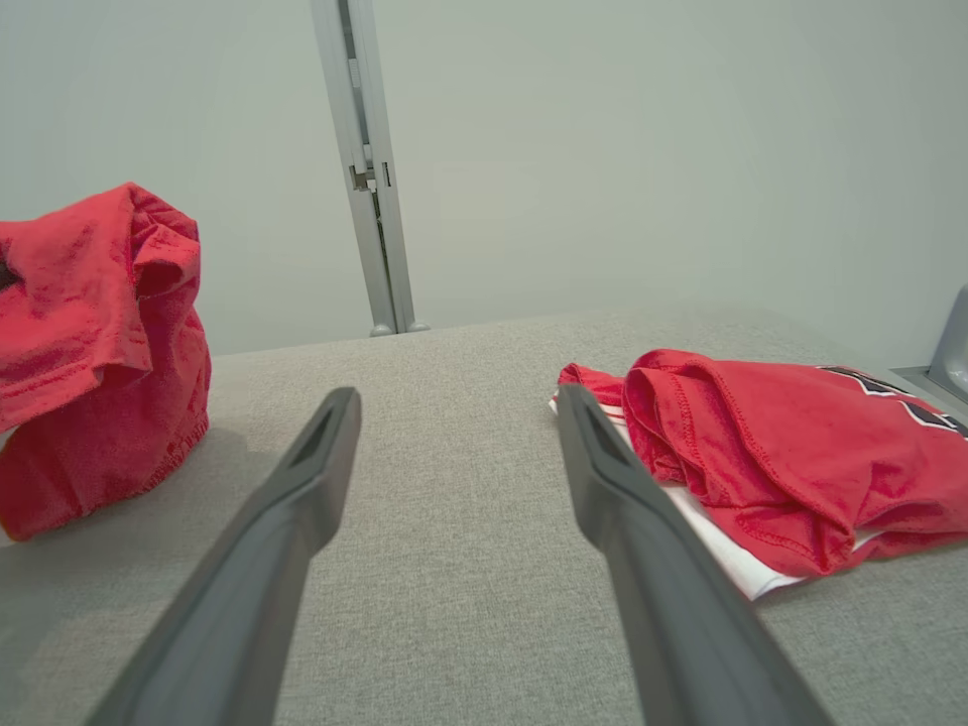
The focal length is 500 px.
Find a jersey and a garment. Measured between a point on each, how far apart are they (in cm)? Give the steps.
Jersey: at (805, 453), depth ~ 25.7 cm
Garment: at (68, 333), depth ~ 21.0 cm
Offset across the image ~ 35.6 cm
Depth offset = 25.7 - 21.0 = 4.7 cm
Distance = sqrt(offset across the image**2 + depth offset**2) = sqrt(35.6**2 + 4.7**2) = 35.9 cm
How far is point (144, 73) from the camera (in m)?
0.687
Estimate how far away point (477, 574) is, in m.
0.250
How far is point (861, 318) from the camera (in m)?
0.848
